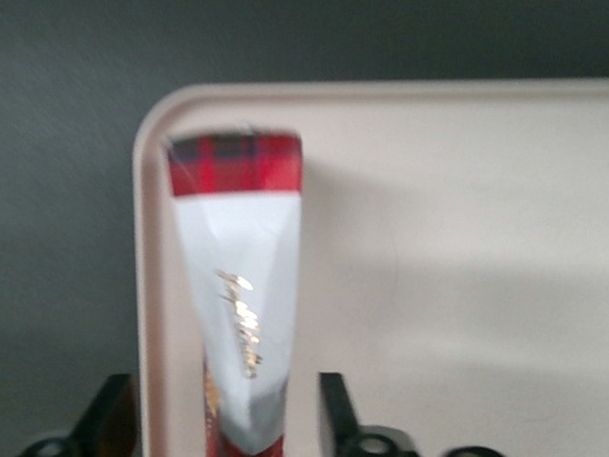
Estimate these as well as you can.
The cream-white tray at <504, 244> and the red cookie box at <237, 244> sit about 6.4 inches from each other.
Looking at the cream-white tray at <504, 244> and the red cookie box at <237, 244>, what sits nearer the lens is the red cookie box.
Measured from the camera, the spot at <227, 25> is 9.9 inches away.
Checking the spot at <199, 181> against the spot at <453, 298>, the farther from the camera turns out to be the spot at <453, 298>.
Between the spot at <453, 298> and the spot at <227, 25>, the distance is 6.7 inches.
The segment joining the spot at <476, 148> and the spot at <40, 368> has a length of 9.5 inches.
